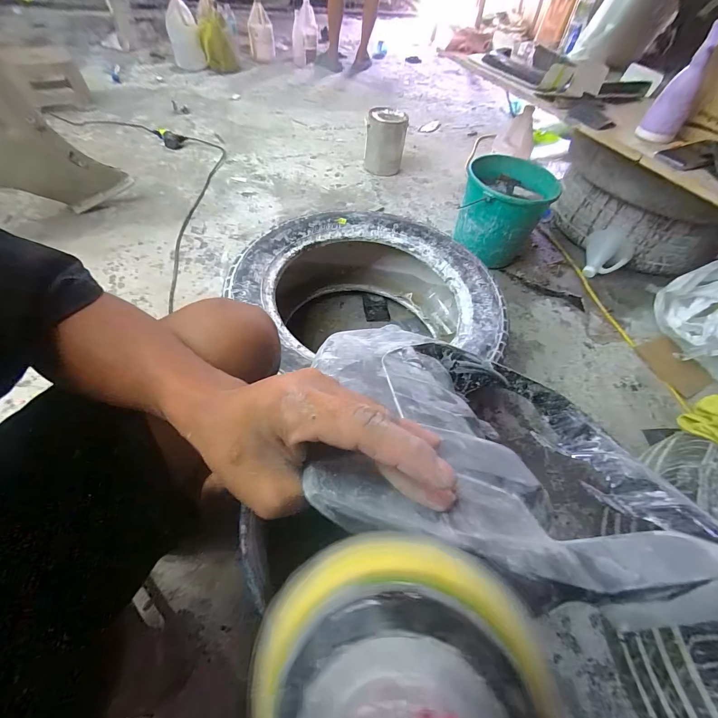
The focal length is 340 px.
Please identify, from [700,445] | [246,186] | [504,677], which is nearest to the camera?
[504,677]

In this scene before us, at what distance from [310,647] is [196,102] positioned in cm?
232.8

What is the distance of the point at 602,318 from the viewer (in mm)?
1084

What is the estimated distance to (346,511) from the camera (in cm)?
16.8

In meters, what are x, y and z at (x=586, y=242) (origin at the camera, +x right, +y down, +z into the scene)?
(0.837, -0.427, 1.263)

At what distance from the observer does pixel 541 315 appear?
3.482 ft

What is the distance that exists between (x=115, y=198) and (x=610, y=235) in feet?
5.618

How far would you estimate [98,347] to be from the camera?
253mm

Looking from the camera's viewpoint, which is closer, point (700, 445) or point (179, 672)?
point (179, 672)

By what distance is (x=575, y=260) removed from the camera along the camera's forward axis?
1.270m

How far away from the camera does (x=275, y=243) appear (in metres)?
0.780

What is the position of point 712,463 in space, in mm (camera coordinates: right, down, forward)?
(543, 161, 528)

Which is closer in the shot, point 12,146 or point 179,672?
point 179,672

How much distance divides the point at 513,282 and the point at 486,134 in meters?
1.251

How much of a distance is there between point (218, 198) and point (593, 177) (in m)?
1.318

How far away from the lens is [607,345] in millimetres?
1015

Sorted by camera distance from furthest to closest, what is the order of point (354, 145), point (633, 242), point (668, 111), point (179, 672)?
point (354, 145)
point (633, 242)
point (668, 111)
point (179, 672)

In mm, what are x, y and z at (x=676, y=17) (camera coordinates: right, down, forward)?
(1073, -1152, 1159)

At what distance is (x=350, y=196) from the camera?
133.9cm

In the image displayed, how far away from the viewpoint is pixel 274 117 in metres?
1.769

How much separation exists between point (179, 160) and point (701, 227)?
6.256 ft

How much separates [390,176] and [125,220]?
104.1 centimetres

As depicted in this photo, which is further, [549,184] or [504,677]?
[549,184]
